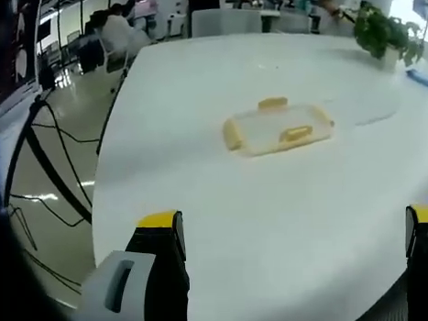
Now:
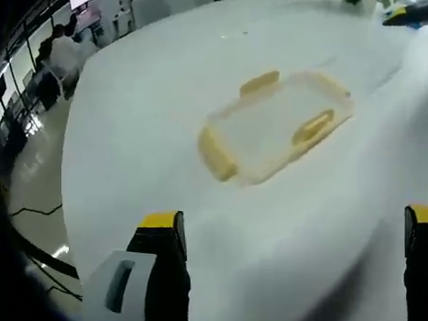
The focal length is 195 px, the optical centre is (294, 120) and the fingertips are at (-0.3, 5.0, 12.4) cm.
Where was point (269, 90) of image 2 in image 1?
[279, 109]
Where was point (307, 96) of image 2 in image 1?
[303, 118]
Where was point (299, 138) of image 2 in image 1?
[283, 137]
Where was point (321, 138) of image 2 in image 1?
[302, 144]
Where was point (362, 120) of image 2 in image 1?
[335, 141]
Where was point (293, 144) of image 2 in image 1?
[279, 140]
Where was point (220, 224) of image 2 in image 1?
[222, 177]
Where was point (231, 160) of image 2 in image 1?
[240, 139]
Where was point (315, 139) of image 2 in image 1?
[297, 143]
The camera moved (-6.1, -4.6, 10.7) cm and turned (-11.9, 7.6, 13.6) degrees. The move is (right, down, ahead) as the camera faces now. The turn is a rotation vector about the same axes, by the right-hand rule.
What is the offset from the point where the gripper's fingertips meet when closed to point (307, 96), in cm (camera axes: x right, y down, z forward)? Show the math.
Same point in image 1: (303, 118)
Lens distortion: small
Corrected for the turn = (303, 118) rotated by (11.9, -7.6, -13.6) degrees = (271, 78)
Parallax in x = 271 − 307 = -36 px
Pixels from centre = 271 − 294 = -23 px
Depth = (focal length × move right − pixels from centre × move ahead) ÷ parallax = (195 × (-6.1) − (-23) × 10.7) ÷ (-36) = (-1189.5 − (-246.1)) ÷ (-36) = -943.4 ÷ (-36) = 26.2 cm
Right of the camera = (x − centre x) × depth ÷ focal length = (307 − 294) × 26.2 ÷ 195 = 1.7 cm
Down from the camera = (y − centre y) × depth ÷ focal length = (96 − 120) × 26.2 ÷ 195 = -3.2 cm
From the fingertips = (right, down, depth) − fingertips = (1.7, -3.2, 26.2) − (-0.3, 5.0, 12.4) = (2.0, -8.2, 13.8) cm
Between the fingers? no
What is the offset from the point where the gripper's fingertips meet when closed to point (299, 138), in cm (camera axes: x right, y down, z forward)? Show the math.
Same point in image 1: (283, 137)
Lens distortion: small
Corrected for the turn = (283, 137) rotated by (11.9, -7.6, -13.6) degrees = (256, 102)
Parallax in x = 256 − 299 = -43 px
Pixels from centre = 256 − 294 = -38 px
Depth = (focal length × move right − pixels from centre × move ahead) ÷ parallax = (195 × (-6.1) − (-38) × 10.7) ÷ (-43) = (-1189.5 − (-406.6)) ÷ (-43) = -782.9 ÷ (-43) = 18.2 cm
Right of the camera = (x − centre x) × depth ÷ focal length = (299 − 294) × 18.2 ÷ 195 = 0.5 cm
Down from the camera = (y − centre y) × depth ÷ focal length = (138 − 120) × 18.2 ÷ 195 = 1.7 cm
From the fingertips = (right, down, depth) − fingertips = (0.5, 1.7, 18.2) − (-0.3, 5.0, 12.4) = (0.8, -3.3, 5.8) cm
Between the fingers? no
